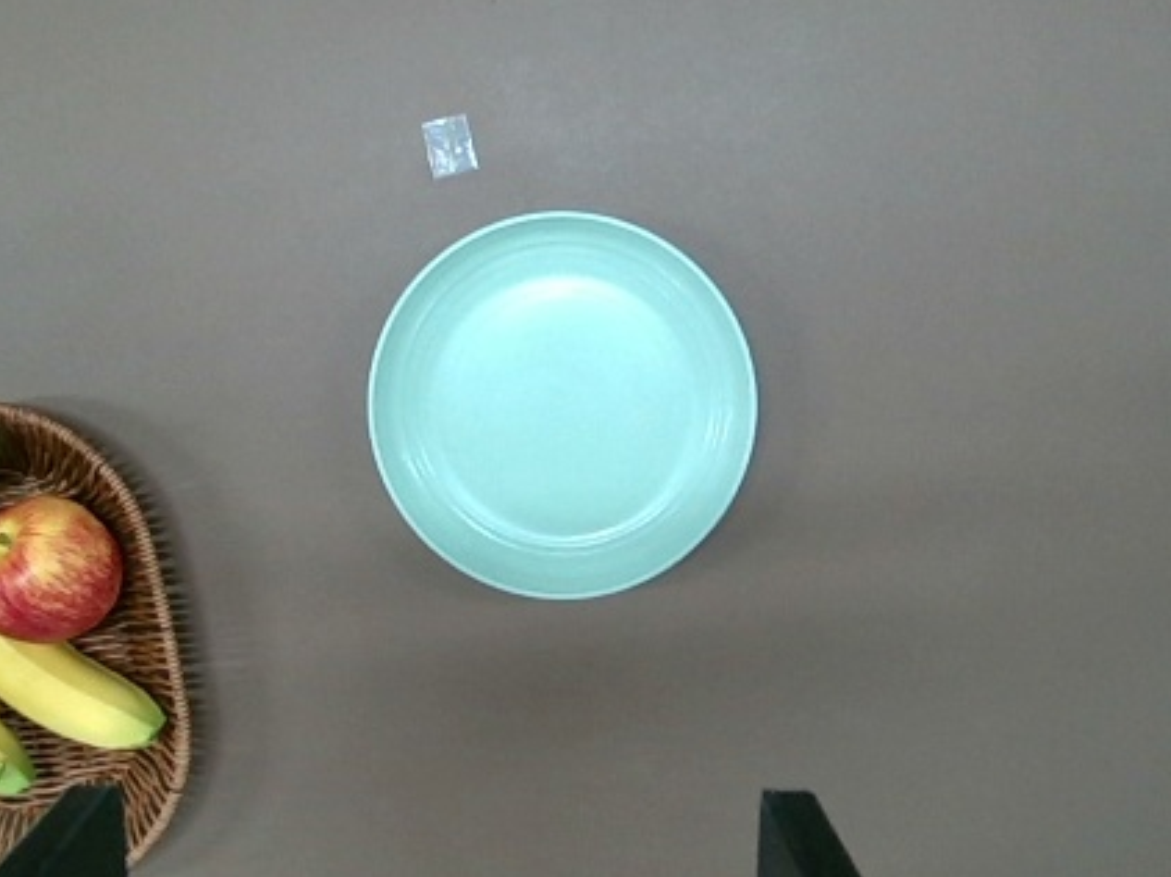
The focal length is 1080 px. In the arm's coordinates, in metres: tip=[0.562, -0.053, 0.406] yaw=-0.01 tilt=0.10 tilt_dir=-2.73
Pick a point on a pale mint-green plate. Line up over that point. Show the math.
Pale mint-green plate: at (564, 387)
Going straight down, the gripper lands at: (564, 425)
Error right in the picture ≈ 0.000 m
Error up in the picture ≈ 0.019 m
Picture right, in the arm's axes = (cos(yaw), sin(yaw)) = (cos(-0.01), sin(-0.01)) = (1.000, -0.010)
Picture up, in the arm's axes = (-sin(yaw), cos(yaw)) = (0.010, 1.000)
Move = error right × picture right + error up × picture up = 0.000 × (1.000, -0.010) + 0.019 × (0.010, 1.000) = (0.000, 0.019) m
New position = tip + move = (0.562, -0.053) + (0.000, 0.019) = (0.562, -0.034) m
Distance to move = √(0.000² + 0.019²) = 0.019 m
Lined up to begin with (within 0.02 m)? 0.019 < 0.02, so yes
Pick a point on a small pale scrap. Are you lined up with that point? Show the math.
Small pale scrap: at (445, 137)
Going straight down, the gripper lands at: (564, 425)
Error right in the picture ≈ -0.062 m
Error up in the picture ≈ 0.150 m
Picture right, in the arm's axes = (cos(yaw), sin(yaw)) = (cos(-0.01), sin(-0.01)) = (1.000, -0.010)
Picture up, in the arm's axes = (-sin(yaw), cos(yaw)) = (0.010, 1.000)
Move = error right × picture right + error up × picture up = -0.062 × (1.000, -0.010) + 0.150 × (0.010, 1.000) = (-0.060, 0.151) m
New position = tip + move = (0.562, -0.053) + (-0.060, 0.151) = (0.502, 0.098) m
Distance to move = √((-0.060)² + 0.151²) = 0.162 m
Lined up (within 0.02 m)? 0.162 ≥ 0.02, so no
